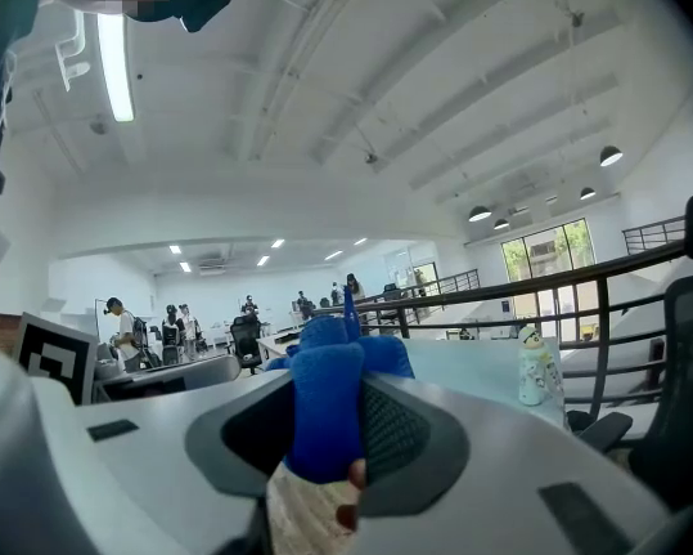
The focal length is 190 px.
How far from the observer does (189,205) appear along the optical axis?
78.38 inches

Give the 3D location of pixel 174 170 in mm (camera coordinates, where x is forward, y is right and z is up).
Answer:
(1892, -2412, 1523)

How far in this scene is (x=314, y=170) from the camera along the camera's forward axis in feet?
10.808

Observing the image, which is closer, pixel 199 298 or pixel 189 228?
pixel 189 228

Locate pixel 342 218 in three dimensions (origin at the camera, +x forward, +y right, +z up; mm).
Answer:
(3473, -63, 1094)

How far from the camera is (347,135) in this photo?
268.7 centimetres

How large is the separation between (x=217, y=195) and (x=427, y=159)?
4334mm

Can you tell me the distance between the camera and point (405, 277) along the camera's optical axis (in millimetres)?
5625

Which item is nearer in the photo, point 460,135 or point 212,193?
point 212,193

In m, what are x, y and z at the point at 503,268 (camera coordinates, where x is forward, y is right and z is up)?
(5.687, 5.353, 0.274)

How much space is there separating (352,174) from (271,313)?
452.8cm

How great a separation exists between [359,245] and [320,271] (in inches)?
62.04

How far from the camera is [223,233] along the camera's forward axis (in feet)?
7.226

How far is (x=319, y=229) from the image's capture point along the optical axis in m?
3.117

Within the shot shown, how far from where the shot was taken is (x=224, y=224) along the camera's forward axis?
2229mm

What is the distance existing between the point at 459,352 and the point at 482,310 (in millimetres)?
6794

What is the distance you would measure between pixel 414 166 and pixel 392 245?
2.261 m

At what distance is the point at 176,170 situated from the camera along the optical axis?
1.914 metres

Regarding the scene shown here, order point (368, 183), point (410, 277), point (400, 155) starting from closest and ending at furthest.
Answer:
point (400, 155), point (368, 183), point (410, 277)

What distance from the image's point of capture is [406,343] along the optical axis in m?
1.298

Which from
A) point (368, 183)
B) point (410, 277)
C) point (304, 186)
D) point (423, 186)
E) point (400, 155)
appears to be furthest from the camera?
point (410, 277)

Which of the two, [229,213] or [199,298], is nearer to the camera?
[229,213]

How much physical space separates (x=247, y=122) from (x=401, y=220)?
381.2 centimetres
